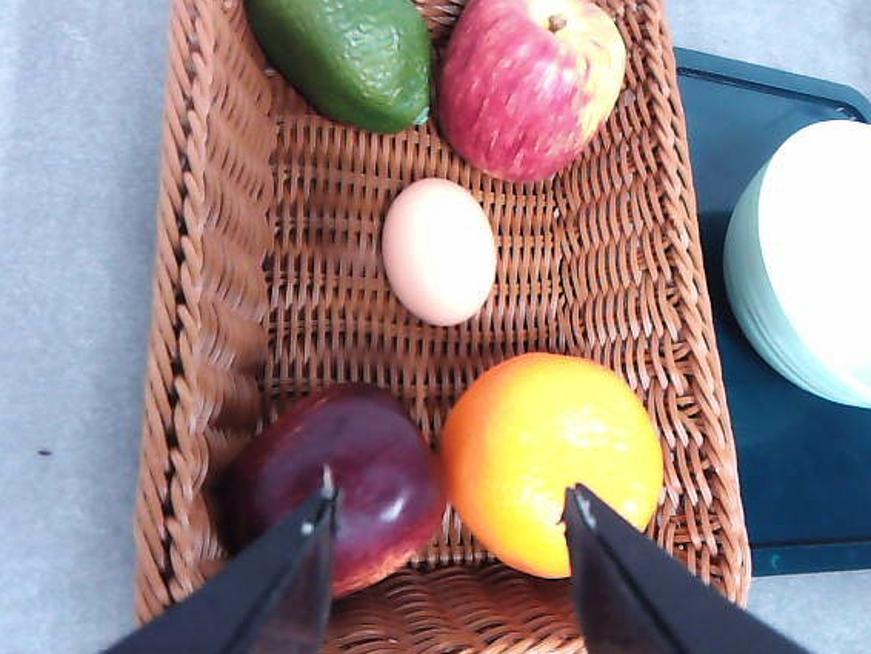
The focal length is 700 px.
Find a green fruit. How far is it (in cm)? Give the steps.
Pixel: (342, 33)
Edge pixels: (265, 51), (430, 51)
Apparent size = 430 - 265 = 165 px
Physical size ≈ 6.4 cm
Distance from the camera = focal length × physical size / apparent size = 700 × 6.4 / 165 = 27.2 cm
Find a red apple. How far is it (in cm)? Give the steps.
Pixel: (534, 62)
Edge pixels: (451, 39), (601, 121)
Apparent size = √((601 - 451)² + (121 - 39)²) = 171 px
Physical size ≈ 6.6 cm
Distance from the camera = focal length × physical size / apparent size = 700 × 6.6 / 171 = 27.0 cm
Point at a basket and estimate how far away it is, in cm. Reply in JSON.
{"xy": [274, 305], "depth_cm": 27.0}
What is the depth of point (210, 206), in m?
0.22
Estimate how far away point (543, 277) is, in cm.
31.4
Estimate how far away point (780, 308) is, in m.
0.29
